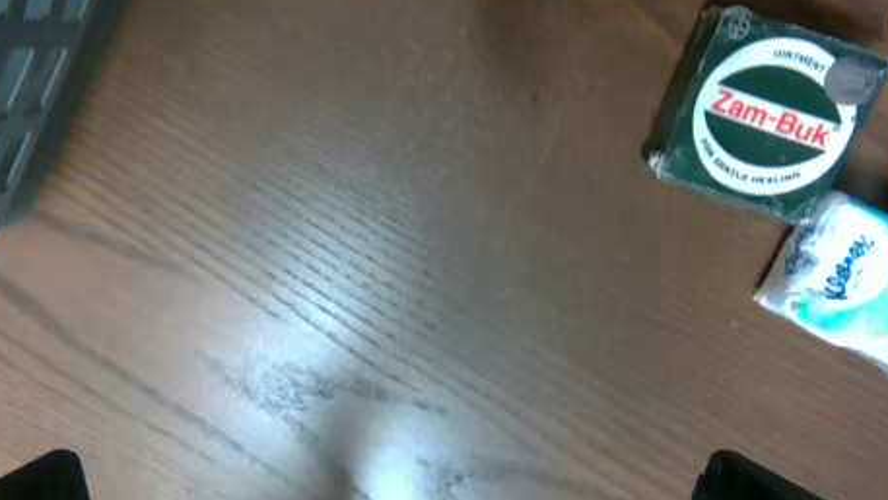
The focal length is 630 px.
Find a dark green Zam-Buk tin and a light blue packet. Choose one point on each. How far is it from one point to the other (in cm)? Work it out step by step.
Dark green Zam-Buk tin: pixel (776, 88), depth: about 22.6 cm
Light blue packet: pixel (883, 286), depth: about 23.3 cm
Offset across the image: about 8.4 cm
Depth offset = 23.3 - 22.6 = 0.7 cm
Distance = sqrt(offset across the image^2 + depth offset^2) = sqrt(8.4^2 + 0.7^2) = 8.4 cm
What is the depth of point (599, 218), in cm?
27.0
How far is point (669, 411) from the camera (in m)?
0.287
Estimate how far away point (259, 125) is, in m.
0.279
